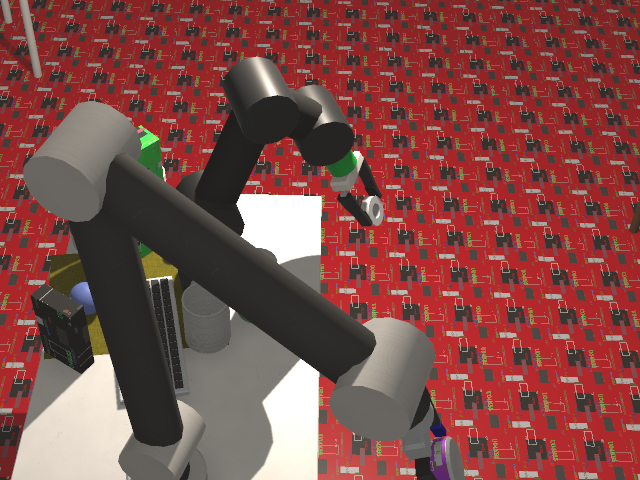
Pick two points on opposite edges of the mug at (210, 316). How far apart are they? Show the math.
Actual span ≈ 9.0 cm
Edge pixels: (183, 318), (229, 315)
Span in pixels = sqrt((229 - 183)^2 + (318 - 315)^2) = 46 px
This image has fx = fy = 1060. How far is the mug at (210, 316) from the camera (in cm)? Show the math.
Distance = focal length * actual span / span in pixels = 1060 * 9.0 / 46 = 207.4 cm
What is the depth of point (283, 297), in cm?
131.7
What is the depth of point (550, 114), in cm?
378.0
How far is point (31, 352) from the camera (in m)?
2.965
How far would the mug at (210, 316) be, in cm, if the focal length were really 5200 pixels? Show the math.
Distance = focal length * actual span / span in pixels = 5200 * 9.0 / 46 = 1017.4 cm
